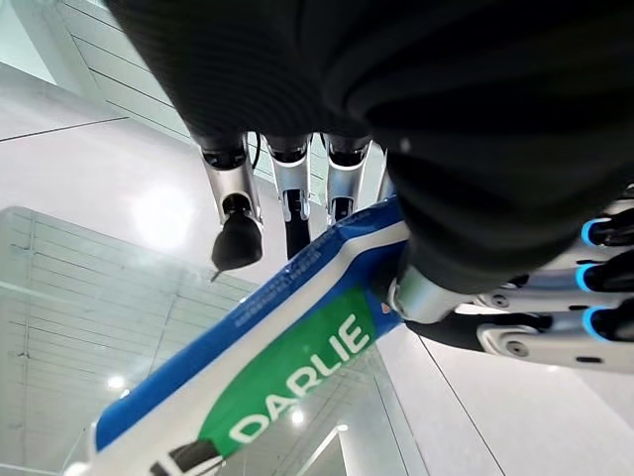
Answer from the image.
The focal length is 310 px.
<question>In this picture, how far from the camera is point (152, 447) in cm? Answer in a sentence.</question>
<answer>The distance from the camera to point (152, 447) comes out to 9.0 cm.</answer>
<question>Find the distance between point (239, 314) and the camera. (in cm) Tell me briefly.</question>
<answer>Point (239, 314) is at a depth of 10.3 cm.</answer>
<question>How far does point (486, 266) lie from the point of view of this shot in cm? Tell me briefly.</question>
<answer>The range from the camera to point (486, 266) is 6.5 cm.</answer>
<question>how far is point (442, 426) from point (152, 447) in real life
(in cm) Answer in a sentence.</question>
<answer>Taking depth into account, point (152, 447) and point (442, 426) are 104.9 cm apart.</answer>
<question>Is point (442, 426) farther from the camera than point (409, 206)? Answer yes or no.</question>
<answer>yes</answer>
